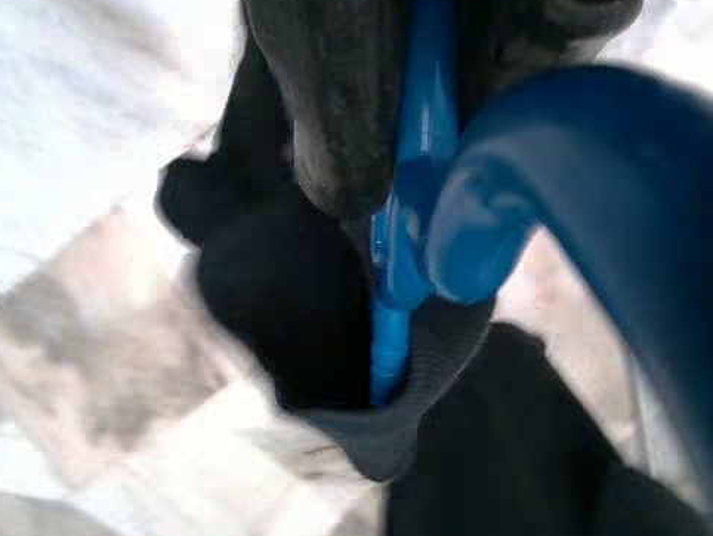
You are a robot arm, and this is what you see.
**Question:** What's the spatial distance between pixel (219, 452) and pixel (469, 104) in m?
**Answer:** 0.976 meters.

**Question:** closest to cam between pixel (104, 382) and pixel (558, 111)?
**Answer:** Pixel (558, 111).

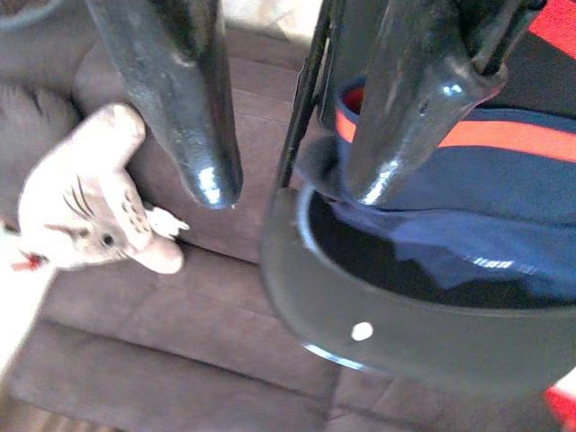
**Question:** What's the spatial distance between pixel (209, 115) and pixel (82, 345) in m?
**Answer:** 1.082 meters.

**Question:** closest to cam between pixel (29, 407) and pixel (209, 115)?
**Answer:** Pixel (209, 115).

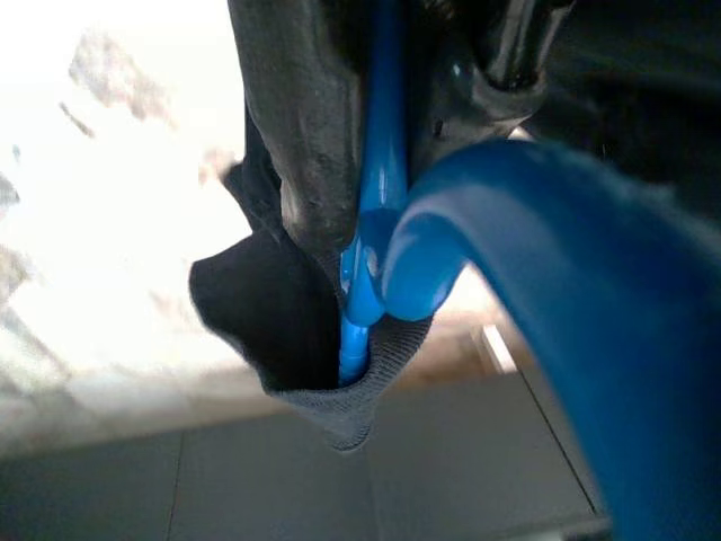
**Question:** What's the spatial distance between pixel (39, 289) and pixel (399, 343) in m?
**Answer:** 1.070 meters.

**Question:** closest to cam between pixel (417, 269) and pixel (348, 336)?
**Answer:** Pixel (417, 269).

